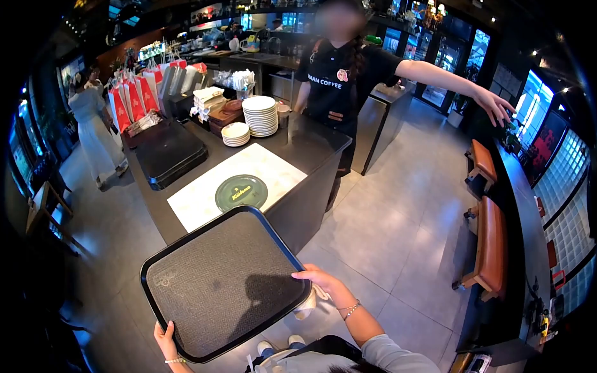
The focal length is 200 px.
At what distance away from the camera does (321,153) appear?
0.828m

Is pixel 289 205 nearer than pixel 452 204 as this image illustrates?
Yes

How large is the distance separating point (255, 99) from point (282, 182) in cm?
44.0

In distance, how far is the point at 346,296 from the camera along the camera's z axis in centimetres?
39.9

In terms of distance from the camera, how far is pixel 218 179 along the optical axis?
26.79 inches

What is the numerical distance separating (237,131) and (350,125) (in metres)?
0.536

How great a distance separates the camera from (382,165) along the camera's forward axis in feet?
7.643

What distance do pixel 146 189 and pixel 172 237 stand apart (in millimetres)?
276

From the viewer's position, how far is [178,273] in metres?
0.385

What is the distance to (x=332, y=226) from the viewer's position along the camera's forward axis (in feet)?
5.482

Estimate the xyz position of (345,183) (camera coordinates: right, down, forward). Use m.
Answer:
(0.508, -0.029, 2.083)

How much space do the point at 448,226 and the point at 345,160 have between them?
1.717m

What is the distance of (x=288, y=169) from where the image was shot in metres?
0.738

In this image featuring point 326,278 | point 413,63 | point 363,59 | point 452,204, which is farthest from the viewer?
point 452,204

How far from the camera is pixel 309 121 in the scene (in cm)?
105.5

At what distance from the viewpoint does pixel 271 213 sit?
2.135 feet

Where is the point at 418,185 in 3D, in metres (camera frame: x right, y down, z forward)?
(1.545, -0.026, 2.181)

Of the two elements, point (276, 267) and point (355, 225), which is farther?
point (355, 225)

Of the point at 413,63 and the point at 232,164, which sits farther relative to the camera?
the point at 232,164

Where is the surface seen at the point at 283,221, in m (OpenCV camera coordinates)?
(-0.062, 0.144, 0.794)

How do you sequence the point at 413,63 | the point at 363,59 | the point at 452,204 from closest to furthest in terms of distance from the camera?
the point at 413,63 < the point at 363,59 < the point at 452,204

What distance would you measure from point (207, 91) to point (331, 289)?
991mm

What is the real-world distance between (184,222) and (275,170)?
375 mm
